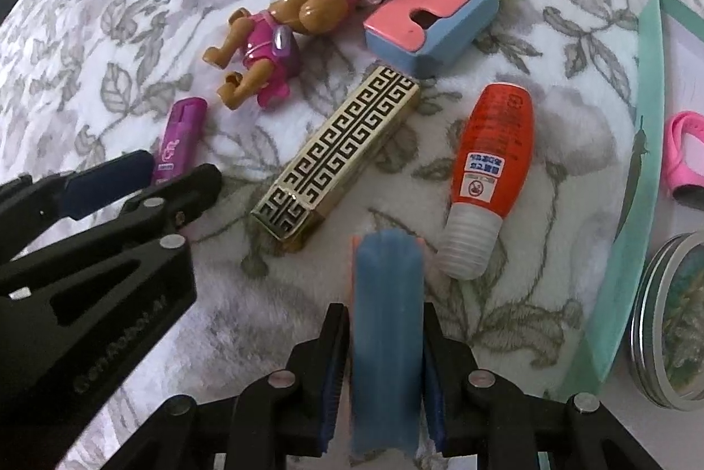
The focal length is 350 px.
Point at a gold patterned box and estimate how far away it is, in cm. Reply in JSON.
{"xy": [340, 158], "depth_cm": 12.4}
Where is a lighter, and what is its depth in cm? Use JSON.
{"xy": [177, 140], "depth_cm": 13.8}
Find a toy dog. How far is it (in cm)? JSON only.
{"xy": [273, 45], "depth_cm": 12.8}
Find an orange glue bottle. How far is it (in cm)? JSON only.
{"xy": [487, 175], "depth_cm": 11.5}
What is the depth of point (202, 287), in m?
0.132
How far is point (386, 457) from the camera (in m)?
0.113
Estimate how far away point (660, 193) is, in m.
0.124
